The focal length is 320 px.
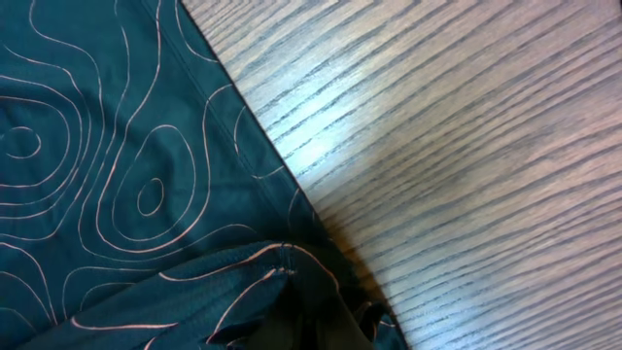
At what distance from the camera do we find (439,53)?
159 mm

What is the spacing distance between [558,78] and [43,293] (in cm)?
33.3

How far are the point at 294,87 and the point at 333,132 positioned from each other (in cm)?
3.3

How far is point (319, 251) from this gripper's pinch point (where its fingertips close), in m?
0.082

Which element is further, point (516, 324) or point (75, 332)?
point (75, 332)

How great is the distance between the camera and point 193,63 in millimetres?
178

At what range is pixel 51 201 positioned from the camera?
7.95 inches

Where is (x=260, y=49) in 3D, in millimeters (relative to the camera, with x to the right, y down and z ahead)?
(-26, -68, 171)

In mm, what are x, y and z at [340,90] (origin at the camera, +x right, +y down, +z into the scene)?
(17, -44, 168)

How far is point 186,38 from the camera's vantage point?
0.176 meters

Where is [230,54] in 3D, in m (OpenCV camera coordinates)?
(-0.043, -0.066, 0.174)

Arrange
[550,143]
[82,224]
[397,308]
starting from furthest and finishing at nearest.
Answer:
[82,224] > [397,308] > [550,143]

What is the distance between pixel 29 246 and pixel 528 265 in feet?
1.002

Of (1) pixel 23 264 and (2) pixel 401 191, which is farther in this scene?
(1) pixel 23 264

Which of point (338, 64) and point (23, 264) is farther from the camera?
point (23, 264)

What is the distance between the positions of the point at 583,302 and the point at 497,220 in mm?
62

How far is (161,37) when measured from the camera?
0.586 feet

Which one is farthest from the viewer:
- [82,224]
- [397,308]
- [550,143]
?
[82,224]

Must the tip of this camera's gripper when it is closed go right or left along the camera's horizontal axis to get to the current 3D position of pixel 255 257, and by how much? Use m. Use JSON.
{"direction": "left", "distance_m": 0.031}

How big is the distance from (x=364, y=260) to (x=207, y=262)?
0.306 ft

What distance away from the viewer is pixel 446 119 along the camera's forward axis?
0.532 feet

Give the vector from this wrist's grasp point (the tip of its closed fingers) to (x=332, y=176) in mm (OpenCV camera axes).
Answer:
(14, -33, 79)

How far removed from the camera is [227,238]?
18.7 cm

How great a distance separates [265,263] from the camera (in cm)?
18.3

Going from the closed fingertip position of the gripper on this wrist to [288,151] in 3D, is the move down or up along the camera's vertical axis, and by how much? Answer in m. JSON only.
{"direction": "up", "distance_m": 0.047}

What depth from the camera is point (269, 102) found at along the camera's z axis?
0.174 meters

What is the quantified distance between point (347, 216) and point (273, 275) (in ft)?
0.181
